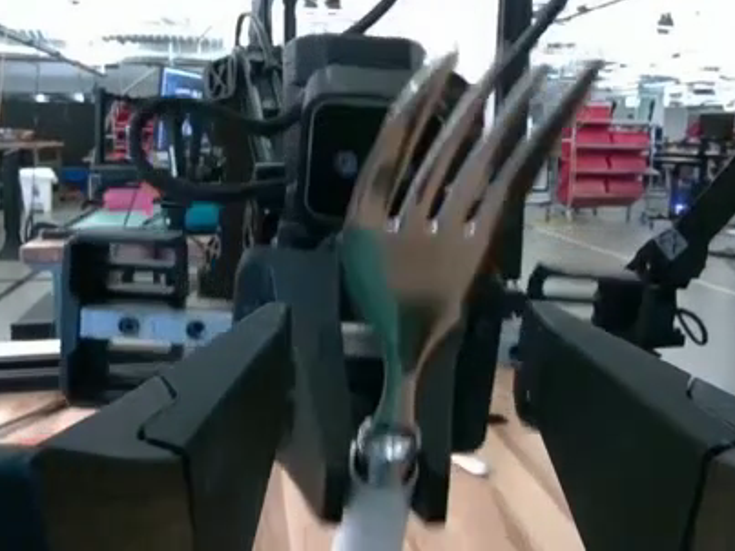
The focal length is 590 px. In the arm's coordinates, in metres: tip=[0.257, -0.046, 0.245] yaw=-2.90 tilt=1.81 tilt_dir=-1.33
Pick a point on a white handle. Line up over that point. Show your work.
White handle: pixel (380, 517)
Spot straight below the gripper: (414, 430)
Gap right in the image ≈ -0.006 m
Gap up in the image ≈ -0.004 m
Image right, in the arm's axes = (cos(yaw), sin(yaw)) = (cos(-2.90), sin(-2.90)) = (-0.971, -0.239)
Image up, in the arm's axes = (-sin(yaw), cos(yaw)) = (0.239, -0.971)
Move = gap right · image right + gap up · image up = -0.006 · (-0.971, -0.239) + (-0.004) · (0.239, -0.971) = (0.005, 0.005) m
Goal = tip + move = (0.257, -0.046) + (0.005, 0.005) = (0.262, -0.041) m
Length of the move = √(0.005² + 0.005²) = 0.007 m
Lined up before the move (within 0.02 m)? 0.007 < 0.02, so yes
